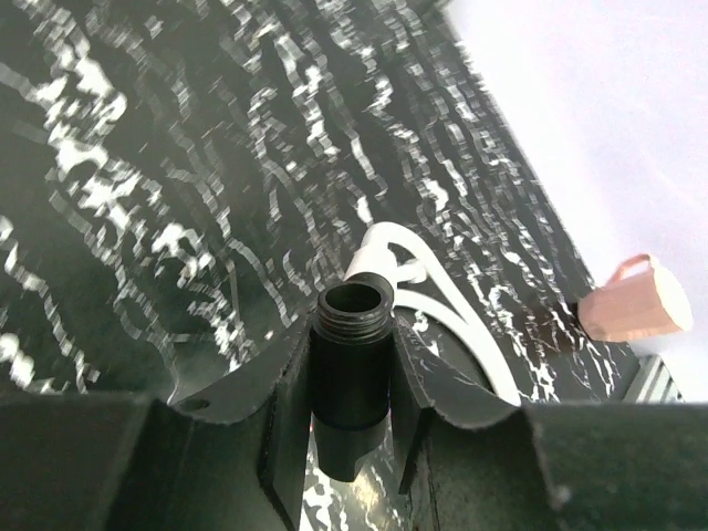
Judging by depth only, is pixel x=145, y=168 nearer to the viewer than pixel x=397, y=260? (Y/N)

Y

Which sits in front relative to the camera, pixel x=518, y=172 or pixel x=318, y=320?

Pixel x=518, y=172 and pixel x=318, y=320 differ in depth, and the closer of them is pixel x=318, y=320.

i need the depth for pixel x=73, y=101
[cm]

In camera coordinates, pixel x=73, y=101 has a depth of 30.7 centimeters.

Could you check if pixel x=94, y=25 is closer to the camera than 80 centimeters? (Y/N)

Y

How far does pixel x=174, y=45 lie from the point of view of this shot? [cm]

Pixel x=174, y=45 is at a depth of 37.5 centimeters.

Using depth, how far is pixel x=397, y=260 from pixel x=174, y=45? [cm]

The distance of pixel x=397, y=260 from pixel x=174, y=45 is about 28.3 centimeters.

